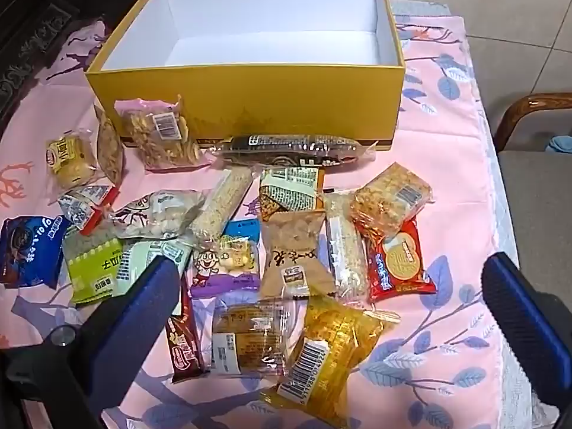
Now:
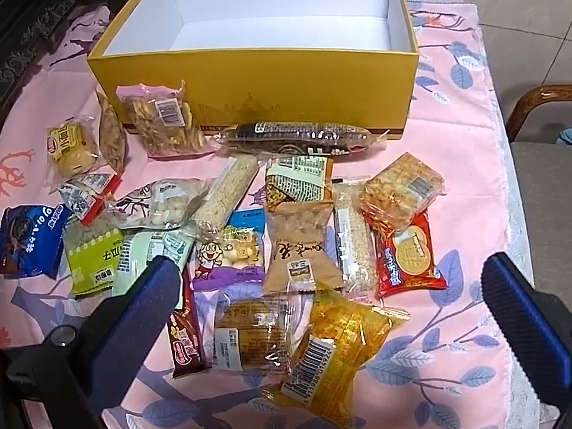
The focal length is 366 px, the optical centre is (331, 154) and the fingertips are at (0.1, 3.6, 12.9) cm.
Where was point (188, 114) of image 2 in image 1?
[185, 127]
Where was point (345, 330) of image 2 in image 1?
[338, 332]
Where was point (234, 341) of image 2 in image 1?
[231, 345]
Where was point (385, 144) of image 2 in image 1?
[374, 155]
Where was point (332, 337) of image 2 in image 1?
[325, 339]
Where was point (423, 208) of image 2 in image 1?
[412, 215]
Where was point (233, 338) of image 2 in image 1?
[230, 342]
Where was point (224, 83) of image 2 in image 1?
[219, 98]
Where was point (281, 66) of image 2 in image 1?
[273, 81]
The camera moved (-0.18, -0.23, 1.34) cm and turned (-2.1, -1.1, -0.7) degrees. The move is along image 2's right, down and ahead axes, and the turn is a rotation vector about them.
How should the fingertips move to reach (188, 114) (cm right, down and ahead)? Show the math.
Same point in image 1: (185, 127)
Lens distortion: small
With the camera's turn undone = (185, 127) rotated by (2.1, 1.1, 0.7) degrees = (193, 112)
Shift in x = 193 - 188 = 5 px, too small to triangulate
Estimated depth ≈ 32.6 cm
Right of the camera ≈ -13.5 cm
Down from the camera ≈ -3.8 cm
Offset = (right, down, depth) - fingertips = (-13.5, -3.8, 32.6) - (0.1, 3.6, 12.9) = (-13.6, -7.4, 19.7) cm
Would closing now pinch that exact spot? no
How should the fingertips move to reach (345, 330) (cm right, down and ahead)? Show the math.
Same point in image 1: (338, 332)
Lens distortion: too large to triangulate
Estimated depth ≈ 23.5 cm
Right of the camera ≈ 0.9 cm
Down from the camera ≈ 12.4 cm
Offset = (right, down, depth) - fingertips = (0.9, 12.4, 23.5) - (0.1, 3.6, 12.9) = (0.8, 8.8, 10.6) cm
Would closing now pinch that exact spot? no
